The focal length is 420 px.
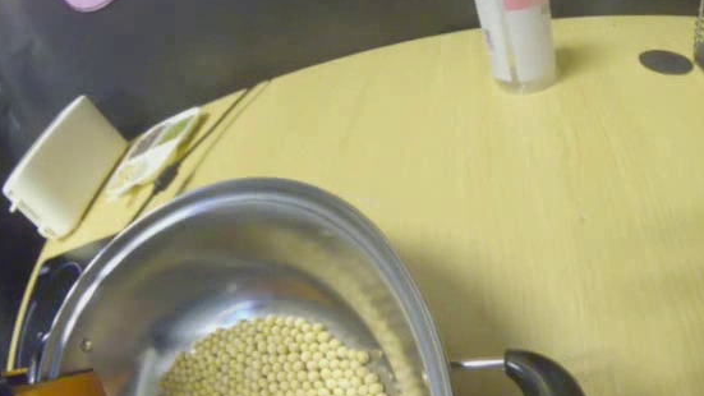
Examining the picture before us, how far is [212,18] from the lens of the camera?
0.52m

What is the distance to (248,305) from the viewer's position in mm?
255

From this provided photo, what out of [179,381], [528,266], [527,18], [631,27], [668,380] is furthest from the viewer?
[631,27]

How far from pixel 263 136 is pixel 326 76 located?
12.9 centimetres

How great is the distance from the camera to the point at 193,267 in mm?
251

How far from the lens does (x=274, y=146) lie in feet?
1.47

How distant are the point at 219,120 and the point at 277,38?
15.1 cm

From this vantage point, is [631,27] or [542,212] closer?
[542,212]

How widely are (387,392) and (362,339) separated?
0.04 meters

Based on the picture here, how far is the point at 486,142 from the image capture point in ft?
1.03

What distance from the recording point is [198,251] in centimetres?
24.5

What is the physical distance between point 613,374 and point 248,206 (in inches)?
8.50

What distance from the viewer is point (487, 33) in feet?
1.04

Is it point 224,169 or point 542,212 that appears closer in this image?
point 542,212

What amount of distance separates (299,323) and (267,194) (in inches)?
3.48

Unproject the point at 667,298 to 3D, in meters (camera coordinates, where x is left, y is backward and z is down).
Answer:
(-0.168, -0.167, 0.059)

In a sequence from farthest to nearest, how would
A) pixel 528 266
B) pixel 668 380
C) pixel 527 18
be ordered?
pixel 527 18, pixel 528 266, pixel 668 380

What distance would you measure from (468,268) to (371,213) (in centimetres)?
9.7

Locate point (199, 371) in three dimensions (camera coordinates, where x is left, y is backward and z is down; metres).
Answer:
(0.115, -0.247, 0.122)

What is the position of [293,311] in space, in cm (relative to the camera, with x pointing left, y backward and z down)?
(3.9, -23.9, 7.4)

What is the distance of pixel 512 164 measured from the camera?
28.5cm

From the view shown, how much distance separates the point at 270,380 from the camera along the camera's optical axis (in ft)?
0.73

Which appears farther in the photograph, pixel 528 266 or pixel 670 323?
pixel 528 266
